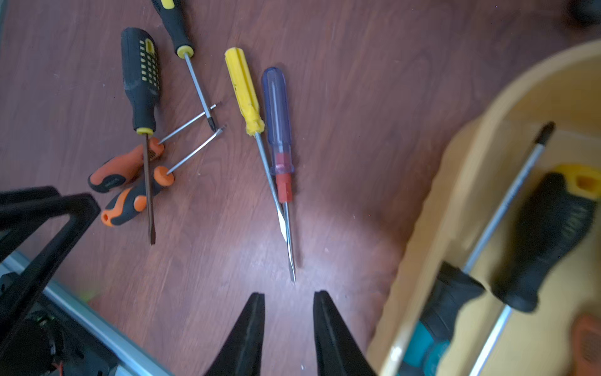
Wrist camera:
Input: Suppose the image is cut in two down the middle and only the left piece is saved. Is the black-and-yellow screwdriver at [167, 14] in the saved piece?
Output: yes
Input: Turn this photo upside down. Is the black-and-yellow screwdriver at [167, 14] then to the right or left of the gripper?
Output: right
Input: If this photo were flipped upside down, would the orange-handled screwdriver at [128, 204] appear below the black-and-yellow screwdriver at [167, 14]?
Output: no
